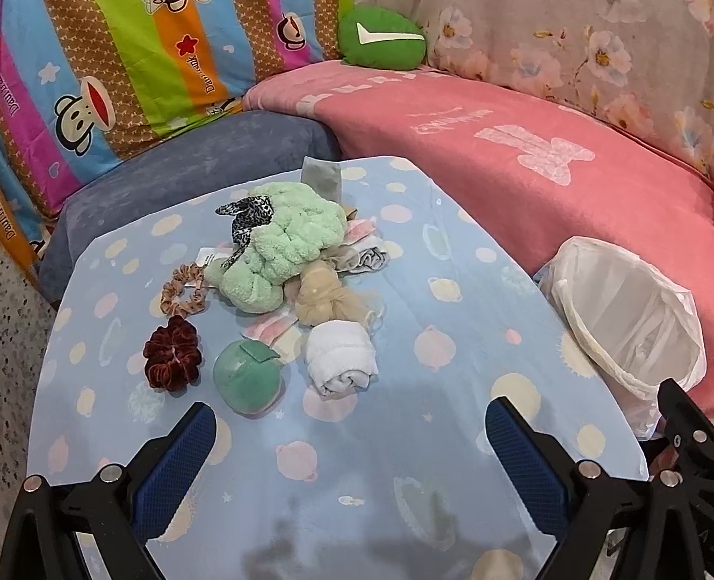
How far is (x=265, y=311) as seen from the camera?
33.5 cm

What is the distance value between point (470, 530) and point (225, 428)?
9.06 inches

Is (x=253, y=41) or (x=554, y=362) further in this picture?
(x=253, y=41)

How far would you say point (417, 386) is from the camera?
0.290 m

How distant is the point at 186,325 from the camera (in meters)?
0.318

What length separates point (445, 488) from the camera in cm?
22.5

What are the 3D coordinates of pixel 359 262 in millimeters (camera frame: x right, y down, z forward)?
(3, -31, 383)

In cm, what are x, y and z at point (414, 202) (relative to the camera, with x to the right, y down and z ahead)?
(8.9, -13.5, 49.4)

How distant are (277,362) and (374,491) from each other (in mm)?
154

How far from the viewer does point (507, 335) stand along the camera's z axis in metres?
0.323

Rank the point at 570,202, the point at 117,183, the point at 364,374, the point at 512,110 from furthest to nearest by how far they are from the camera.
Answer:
the point at 512,110 → the point at 117,183 → the point at 570,202 → the point at 364,374

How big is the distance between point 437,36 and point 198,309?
1.310 metres

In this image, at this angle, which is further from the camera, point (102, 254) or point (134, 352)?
point (102, 254)

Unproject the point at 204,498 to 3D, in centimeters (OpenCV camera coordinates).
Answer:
(-12.9, 17.7, 21.9)

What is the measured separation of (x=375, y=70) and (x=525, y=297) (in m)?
1.057

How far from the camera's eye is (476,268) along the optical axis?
39.2 cm

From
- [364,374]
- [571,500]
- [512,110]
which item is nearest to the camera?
[571,500]

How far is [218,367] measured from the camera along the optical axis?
28.0 cm

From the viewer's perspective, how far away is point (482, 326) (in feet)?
1.089

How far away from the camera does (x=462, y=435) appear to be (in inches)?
10.03

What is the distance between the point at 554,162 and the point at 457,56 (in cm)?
82.1

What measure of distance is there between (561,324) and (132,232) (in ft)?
2.253

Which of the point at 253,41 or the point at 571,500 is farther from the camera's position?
the point at 253,41
